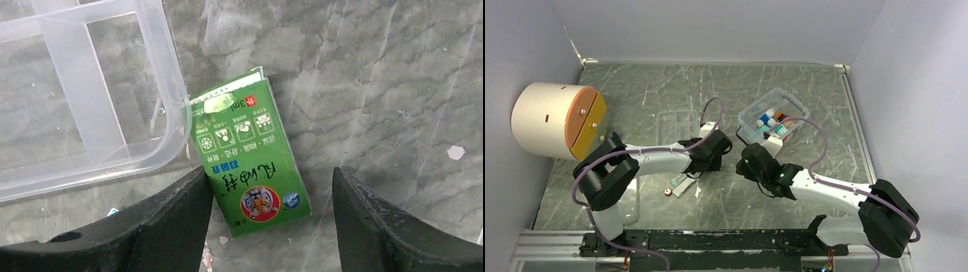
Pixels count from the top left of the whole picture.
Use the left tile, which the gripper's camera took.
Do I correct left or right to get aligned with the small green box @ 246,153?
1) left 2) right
1)
